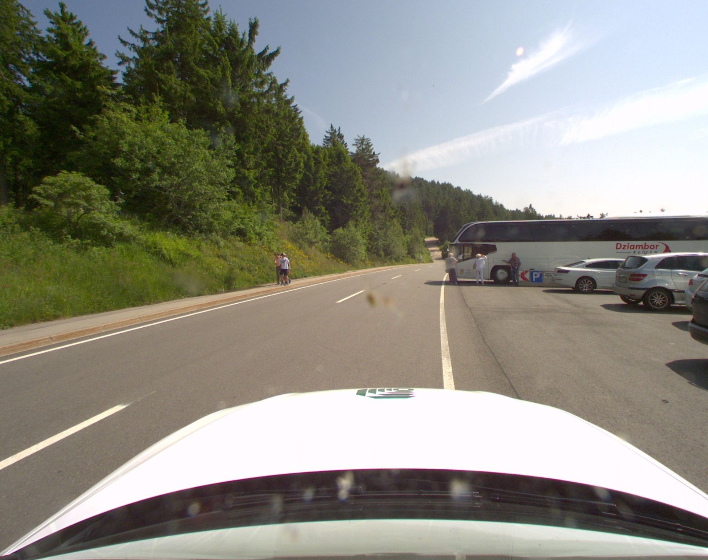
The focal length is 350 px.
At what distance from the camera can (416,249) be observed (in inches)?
3051

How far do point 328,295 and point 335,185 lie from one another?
35297 millimetres

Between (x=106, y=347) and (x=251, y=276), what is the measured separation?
1268 centimetres

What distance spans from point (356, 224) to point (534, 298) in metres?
33.8

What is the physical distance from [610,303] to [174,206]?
19432 mm

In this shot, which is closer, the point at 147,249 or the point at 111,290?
the point at 111,290

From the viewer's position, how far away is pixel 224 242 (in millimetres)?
20909

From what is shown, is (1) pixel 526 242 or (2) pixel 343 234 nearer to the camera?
(1) pixel 526 242

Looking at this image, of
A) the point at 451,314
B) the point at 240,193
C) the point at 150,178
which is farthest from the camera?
the point at 240,193

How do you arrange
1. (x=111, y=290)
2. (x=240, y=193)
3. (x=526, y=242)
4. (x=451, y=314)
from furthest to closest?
(x=240, y=193)
(x=526, y=242)
(x=111, y=290)
(x=451, y=314)

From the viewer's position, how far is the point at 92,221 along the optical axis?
1284 cm

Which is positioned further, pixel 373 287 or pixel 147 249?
pixel 373 287

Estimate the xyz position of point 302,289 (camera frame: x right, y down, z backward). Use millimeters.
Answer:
(-2364, 391, -16806)

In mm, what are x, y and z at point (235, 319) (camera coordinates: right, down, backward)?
(-2866, 933, -8966)

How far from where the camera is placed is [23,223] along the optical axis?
39.8 feet

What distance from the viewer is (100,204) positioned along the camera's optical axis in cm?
1333

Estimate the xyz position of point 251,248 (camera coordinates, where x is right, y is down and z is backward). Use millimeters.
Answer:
(-6426, -1986, -22790)

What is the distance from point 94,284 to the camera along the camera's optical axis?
1126 centimetres

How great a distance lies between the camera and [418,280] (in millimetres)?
20915

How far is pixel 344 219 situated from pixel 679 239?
40.9 meters

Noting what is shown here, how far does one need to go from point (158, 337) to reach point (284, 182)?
3107cm

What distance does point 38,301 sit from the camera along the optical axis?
30.8 feet

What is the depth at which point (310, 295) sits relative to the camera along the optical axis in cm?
1406
